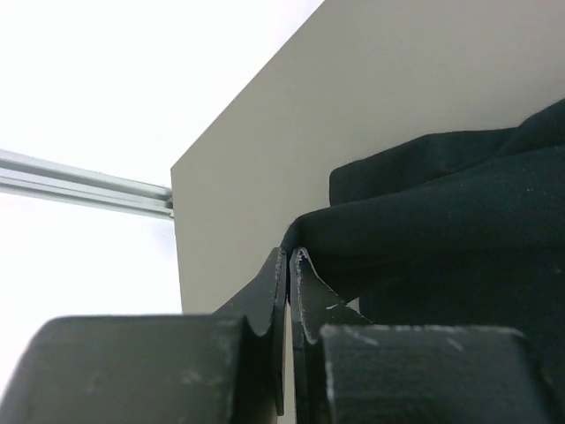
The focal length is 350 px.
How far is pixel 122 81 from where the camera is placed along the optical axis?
29.1 cm

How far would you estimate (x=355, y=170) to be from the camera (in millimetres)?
213

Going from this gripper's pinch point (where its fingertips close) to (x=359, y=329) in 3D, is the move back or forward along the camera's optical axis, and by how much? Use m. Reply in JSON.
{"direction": "back", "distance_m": 0.116}

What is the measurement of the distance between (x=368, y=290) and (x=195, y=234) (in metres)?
0.215

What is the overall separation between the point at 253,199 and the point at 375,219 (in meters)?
0.149

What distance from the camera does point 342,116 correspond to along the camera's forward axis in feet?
0.761

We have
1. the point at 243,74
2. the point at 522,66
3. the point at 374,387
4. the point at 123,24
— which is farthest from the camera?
the point at 243,74

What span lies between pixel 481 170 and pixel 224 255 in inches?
8.42

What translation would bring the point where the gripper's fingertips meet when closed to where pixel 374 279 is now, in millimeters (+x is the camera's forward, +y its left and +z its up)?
(22, -43, -14)

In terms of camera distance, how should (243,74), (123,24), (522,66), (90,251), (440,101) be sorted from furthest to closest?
1. (90,251)
2. (243,74)
3. (123,24)
4. (440,101)
5. (522,66)

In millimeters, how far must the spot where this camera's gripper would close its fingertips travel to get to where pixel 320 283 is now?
46

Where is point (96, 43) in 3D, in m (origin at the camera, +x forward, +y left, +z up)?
(0.258, 0.144, 0.127)

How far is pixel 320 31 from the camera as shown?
0.861 ft

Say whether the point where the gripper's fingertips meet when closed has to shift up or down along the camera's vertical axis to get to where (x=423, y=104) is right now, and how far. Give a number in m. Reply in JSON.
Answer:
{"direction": "up", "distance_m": 0.079}

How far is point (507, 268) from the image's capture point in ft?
0.488

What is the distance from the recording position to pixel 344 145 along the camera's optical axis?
22.7cm

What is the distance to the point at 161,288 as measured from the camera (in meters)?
0.403

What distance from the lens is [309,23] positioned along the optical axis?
0.896 ft

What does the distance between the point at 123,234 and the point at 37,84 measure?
179 mm

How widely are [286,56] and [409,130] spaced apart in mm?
142

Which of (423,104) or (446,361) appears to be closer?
(446,361)

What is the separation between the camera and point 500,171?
14.4 centimetres

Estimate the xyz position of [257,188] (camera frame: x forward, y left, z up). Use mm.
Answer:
(285, 24, 20)

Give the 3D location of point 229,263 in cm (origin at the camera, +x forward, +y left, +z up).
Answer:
(29.5, 4.9, -4.4)

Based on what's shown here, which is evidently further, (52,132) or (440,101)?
(52,132)

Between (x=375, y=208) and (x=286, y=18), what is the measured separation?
7.75 inches

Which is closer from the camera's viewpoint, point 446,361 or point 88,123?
point 446,361
